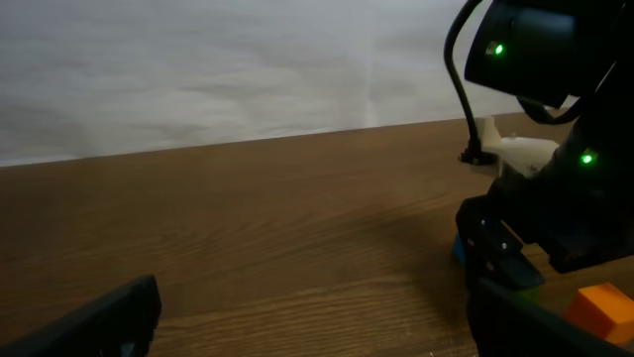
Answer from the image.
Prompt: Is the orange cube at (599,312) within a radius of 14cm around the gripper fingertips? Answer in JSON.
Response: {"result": false}

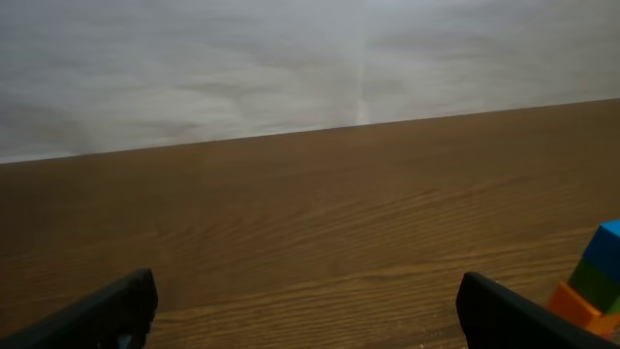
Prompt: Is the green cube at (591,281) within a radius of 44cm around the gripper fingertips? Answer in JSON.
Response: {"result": true}

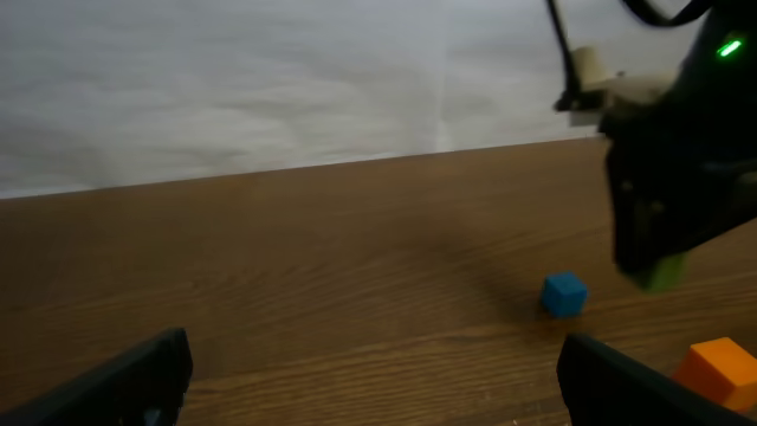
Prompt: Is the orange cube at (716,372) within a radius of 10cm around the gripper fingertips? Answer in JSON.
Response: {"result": false}

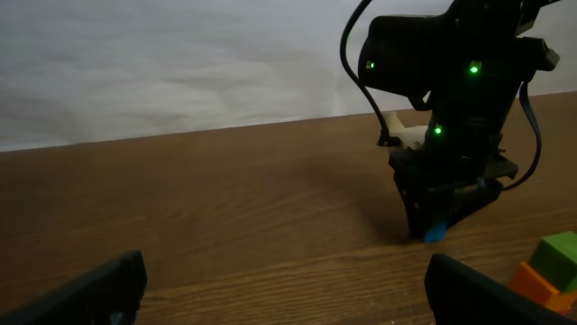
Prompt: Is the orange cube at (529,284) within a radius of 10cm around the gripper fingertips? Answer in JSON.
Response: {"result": false}

